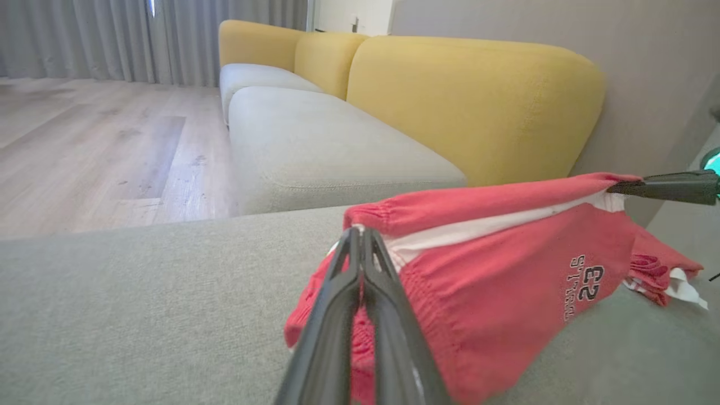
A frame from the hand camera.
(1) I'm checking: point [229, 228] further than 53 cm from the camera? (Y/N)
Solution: N
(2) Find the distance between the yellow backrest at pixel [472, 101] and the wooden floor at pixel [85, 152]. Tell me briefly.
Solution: ~164.1 cm
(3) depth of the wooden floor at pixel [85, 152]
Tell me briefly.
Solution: Somewhere near 121.1 cm.
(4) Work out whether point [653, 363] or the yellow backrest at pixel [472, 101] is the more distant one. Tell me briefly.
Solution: The farther one is the yellow backrest at pixel [472, 101].
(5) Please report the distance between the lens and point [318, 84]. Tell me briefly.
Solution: Roughly 184.6 cm.
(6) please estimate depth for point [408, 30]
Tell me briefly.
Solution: About 148.5 cm from the camera.
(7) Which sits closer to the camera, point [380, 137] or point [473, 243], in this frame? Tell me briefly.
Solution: Closer: point [473, 243]
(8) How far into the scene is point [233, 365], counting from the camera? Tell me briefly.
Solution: I'd estimate 17.8 cm.
